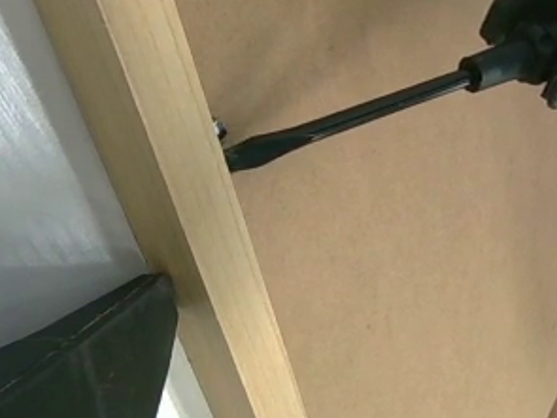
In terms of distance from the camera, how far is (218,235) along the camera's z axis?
0.475ft

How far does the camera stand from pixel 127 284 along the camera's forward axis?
14.2cm

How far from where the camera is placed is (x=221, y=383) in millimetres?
164

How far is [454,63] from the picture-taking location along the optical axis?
0.24 meters

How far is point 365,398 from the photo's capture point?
0.23m

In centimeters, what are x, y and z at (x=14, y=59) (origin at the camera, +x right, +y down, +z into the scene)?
(-3.9, -2.3, 11.7)

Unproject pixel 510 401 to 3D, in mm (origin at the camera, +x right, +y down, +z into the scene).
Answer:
(122, 101, 375)

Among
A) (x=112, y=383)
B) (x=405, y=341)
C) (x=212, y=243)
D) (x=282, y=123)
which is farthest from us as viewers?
(x=405, y=341)

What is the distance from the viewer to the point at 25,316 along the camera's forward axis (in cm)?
12.8

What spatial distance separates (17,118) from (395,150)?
12.4cm

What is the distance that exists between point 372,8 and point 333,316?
3.33 inches

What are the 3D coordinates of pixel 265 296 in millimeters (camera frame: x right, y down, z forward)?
(-2, 19, 163)

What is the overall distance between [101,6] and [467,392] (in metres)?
0.26

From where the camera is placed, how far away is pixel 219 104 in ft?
0.50

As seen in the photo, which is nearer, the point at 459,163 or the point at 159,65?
the point at 159,65

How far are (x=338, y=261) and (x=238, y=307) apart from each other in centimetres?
5.5

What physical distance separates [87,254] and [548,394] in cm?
38.5

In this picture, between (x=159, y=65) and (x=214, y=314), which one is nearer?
(x=159, y=65)

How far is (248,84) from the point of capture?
159 millimetres

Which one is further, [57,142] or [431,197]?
[431,197]

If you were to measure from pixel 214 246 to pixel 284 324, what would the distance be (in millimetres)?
50

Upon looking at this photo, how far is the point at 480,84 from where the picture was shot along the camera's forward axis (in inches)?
6.70

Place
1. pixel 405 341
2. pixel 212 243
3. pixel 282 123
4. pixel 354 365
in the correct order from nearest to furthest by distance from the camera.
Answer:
1. pixel 212 243
2. pixel 282 123
3. pixel 354 365
4. pixel 405 341
